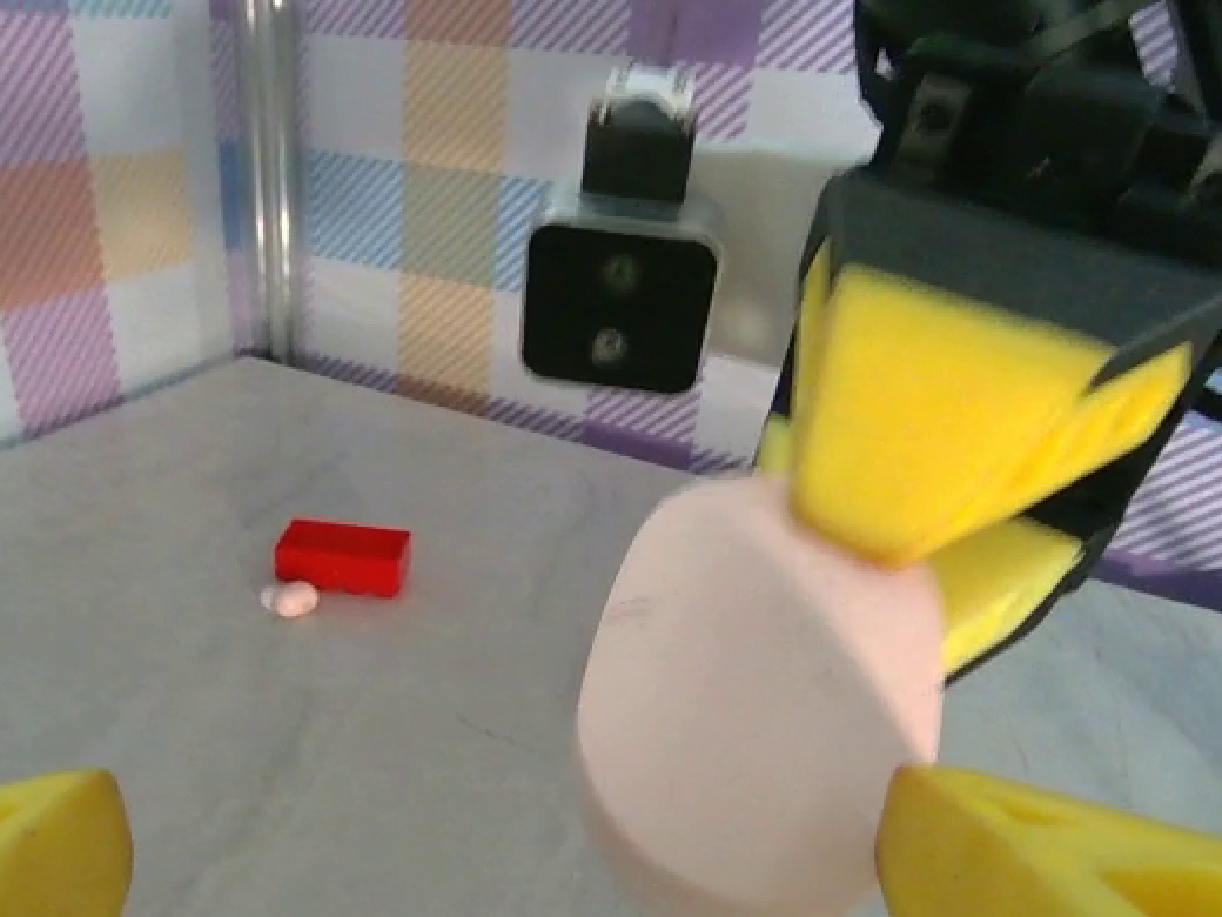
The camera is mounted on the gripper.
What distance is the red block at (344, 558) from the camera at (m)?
Roughly 0.456 m.
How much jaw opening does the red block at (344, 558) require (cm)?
The red block at (344, 558): about 3.5 cm.
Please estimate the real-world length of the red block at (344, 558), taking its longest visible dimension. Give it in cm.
I'd say 6.6 cm.
